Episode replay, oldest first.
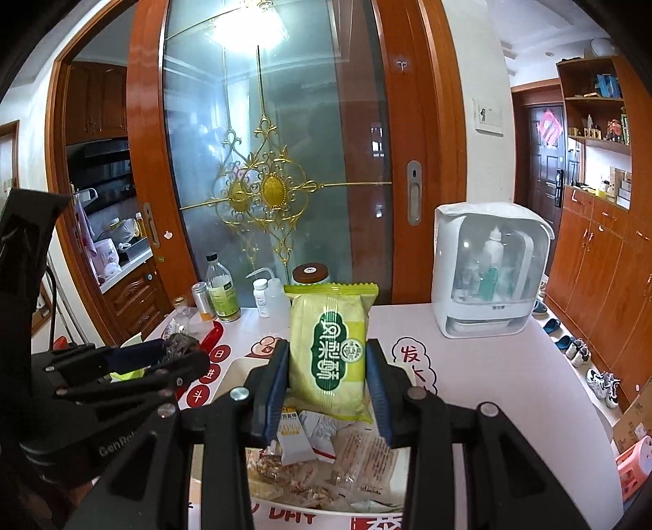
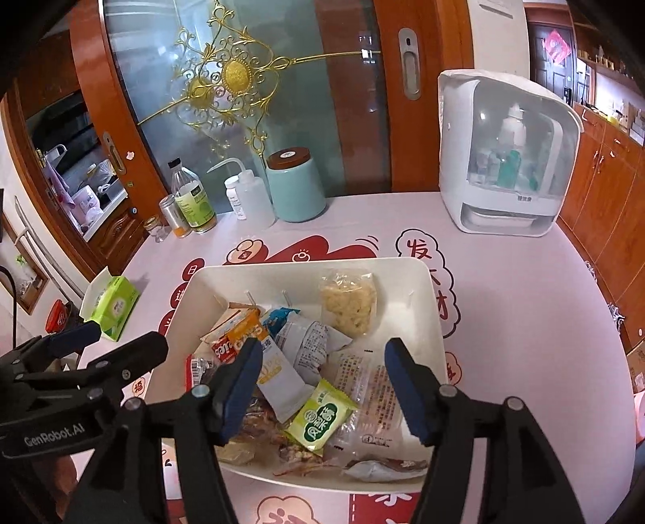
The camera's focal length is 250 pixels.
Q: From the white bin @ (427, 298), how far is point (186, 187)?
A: 52.1cm
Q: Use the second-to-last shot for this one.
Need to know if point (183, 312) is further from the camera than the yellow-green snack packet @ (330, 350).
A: Yes
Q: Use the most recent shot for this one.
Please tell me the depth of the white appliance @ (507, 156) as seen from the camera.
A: 28.5cm
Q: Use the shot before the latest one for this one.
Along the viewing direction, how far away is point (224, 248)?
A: 69.2cm
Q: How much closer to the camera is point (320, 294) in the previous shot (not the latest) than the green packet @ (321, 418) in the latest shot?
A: 8.0cm
